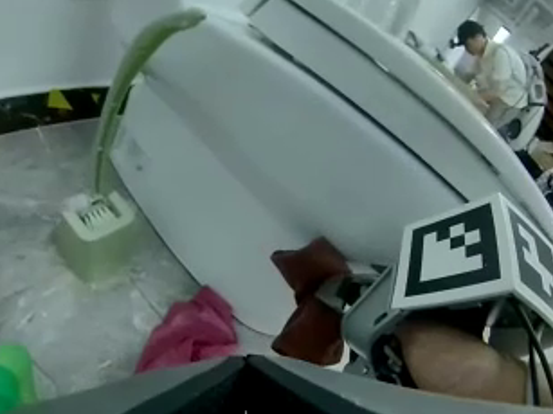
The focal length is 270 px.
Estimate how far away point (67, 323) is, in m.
0.344
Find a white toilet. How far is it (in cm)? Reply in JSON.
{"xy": [283, 125], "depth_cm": 23.0}
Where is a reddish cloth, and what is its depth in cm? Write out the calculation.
Pixel: (197, 330)
Opposite edges: (150, 335), (233, 317)
Span in the image = √((233 − 150)² + (335 − 317)²) = 85 px
Real span ≈ 13.8 cm
Distance from the camera = focal length × real span / span in the image = 270 × 13.8 / 85 = 43.8 cm
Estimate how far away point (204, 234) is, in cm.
45.1
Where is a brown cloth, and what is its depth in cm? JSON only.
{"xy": [312, 335], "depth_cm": 25.0}
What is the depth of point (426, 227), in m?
0.147
